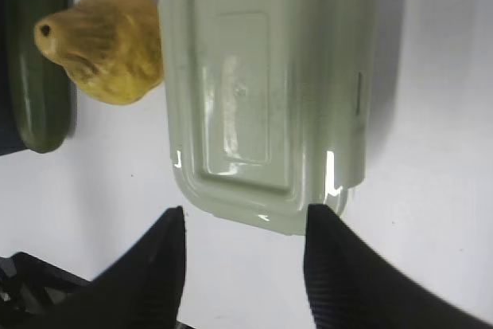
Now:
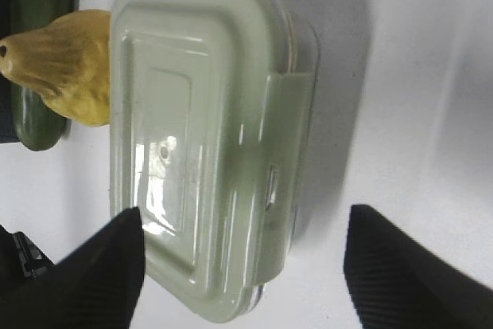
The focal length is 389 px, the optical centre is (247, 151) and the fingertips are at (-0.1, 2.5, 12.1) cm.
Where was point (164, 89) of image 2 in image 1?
[237, 29]
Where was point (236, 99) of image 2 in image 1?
[323, 17]
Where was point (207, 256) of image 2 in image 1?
[302, 173]
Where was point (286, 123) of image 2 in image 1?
[366, 32]
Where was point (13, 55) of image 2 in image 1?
[57, 32]
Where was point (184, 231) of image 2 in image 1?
[272, 159]
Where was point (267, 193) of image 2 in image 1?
[357, 99]
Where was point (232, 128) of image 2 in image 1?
[321, 45]
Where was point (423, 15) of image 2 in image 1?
out of view
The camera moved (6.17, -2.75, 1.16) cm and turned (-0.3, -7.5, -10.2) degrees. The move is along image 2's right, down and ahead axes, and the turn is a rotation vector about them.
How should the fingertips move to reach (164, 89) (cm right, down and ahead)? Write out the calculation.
Same point in image 1: (237, 29)
Lens distortion: small
Corrected for the turn = (237, 29) rotated by (0.3, 7.5, 10.2) degrees = (310, 30)
Disparity in x = 310 - 164 = 146 px
Pixels from centre = 310 - 247 = 63 px
Depth = (focal length * move right - pixels from centre * move ahead) / disparity = (389 * 6.17 - 63 * 1.16) / 146 = (2400.13 - 73.08) / 146 = 2327.05 / 146 = 15.9 cm
Right of the camera = (x - centre x) * depth / focal length = (164 - 247) * 15.9 / 389 = -3.4 cm
Down from the camera = (y - centre y) * depth / focal length = (89 - 151) * 15.9 / 389 = -2.5 cm
Offset = (right, down, depth) - fingertips = (-3.4, -2.5, 15.9) - (-0.1, 2.5, 12.1) = (-3.3, -5.0, 3.8) cm
Would closing now pinch that exact spot? no
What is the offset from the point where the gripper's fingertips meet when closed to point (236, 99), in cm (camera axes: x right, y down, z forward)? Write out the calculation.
Same point in image 1: (323, 17)
Lens distortion: small
Corrected for the turn = (323, 17) rotated by (0.3, 7.5, 10.2) degrees = (402, 30)
Disparity in x = 402 - 236 = 166 px
Pixels from centre = 402 - 247 = 155 px
Depth = (focal length * move right - pixels from centre * move ahead) / disparity = (389 * 6.17 - 155 * 1.16) / 166 = (2400.13 - 179.8) / 166 = 2220.33 / 166 = 13.4 cm
Right of the camera = (x - centre x) * depth / focal length = (236 - 247) * 13.4 / 389 = -0.4 cm
Down from the camera = (y - centre y) * depth / focal length = (99 - 151) * 13.4 / 389 = -1.8 cm
Offset = (right, down, depth) - fingertips = (-0.4, -1.8, 13.4) - (-0.1, 2.5, 12.1) = (-0.3, -4.3, 1.3) cm
Would closing now pinch that exact spot? no
